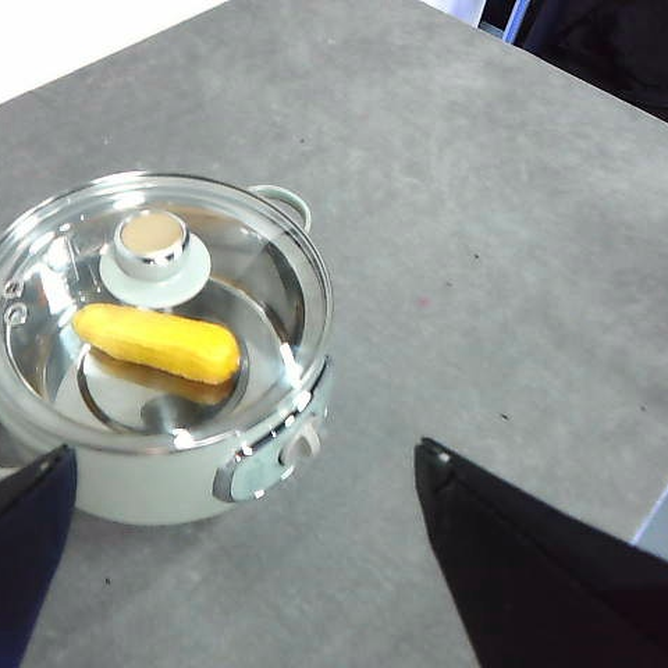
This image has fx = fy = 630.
Could you tell me how far to the left or right the pot at x=153, y=475 is from the fingers? Answer in a sentence. Not visible? Then just say "null". Answer: Taken left-right from the claw, the pot at x=153, y=475 is located 5.5cm left.
What left-right shift would put the TCP in line with the lid at x=155, y=240? Answer in a sentence. Not visible? Then just say "null". Answer: The left/right displacement of the lid at x=155, y=240 relative to the tool tip is 5.5cm left.
